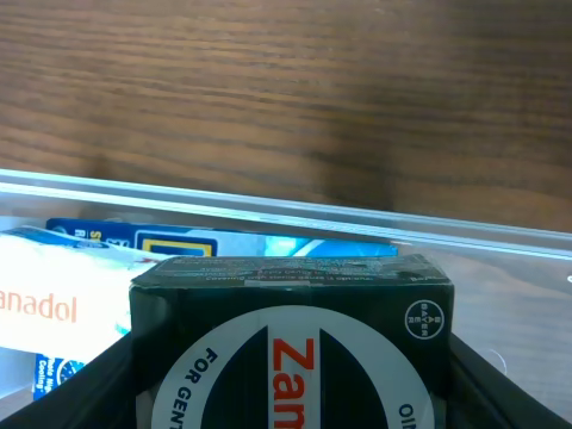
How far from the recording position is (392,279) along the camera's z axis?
0.074 m

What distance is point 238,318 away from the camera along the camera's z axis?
0.237ft

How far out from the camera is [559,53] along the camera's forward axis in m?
0.187

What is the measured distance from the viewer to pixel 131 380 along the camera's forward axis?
2.89 inches

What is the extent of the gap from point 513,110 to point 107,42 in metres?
0.227

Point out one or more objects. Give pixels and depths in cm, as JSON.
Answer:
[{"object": "Panadol box", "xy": [36, 304], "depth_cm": 16.2}]

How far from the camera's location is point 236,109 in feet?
0.700

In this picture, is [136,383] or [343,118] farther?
[343,118]

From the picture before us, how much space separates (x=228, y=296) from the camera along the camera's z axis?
0.072 meters

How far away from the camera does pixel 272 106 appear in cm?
21.0

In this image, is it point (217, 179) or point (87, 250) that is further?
point (217, 179)

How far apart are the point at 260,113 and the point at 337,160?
0.050 m

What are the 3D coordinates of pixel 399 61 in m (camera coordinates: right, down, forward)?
(0.060, -0.080, 0.200)

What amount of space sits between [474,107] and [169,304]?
0.183 m

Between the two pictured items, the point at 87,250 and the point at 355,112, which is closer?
the point at 87,250

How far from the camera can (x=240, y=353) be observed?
0.073m

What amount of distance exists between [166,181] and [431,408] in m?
0.182

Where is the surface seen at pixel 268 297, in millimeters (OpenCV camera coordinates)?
(-3, 15, 72)
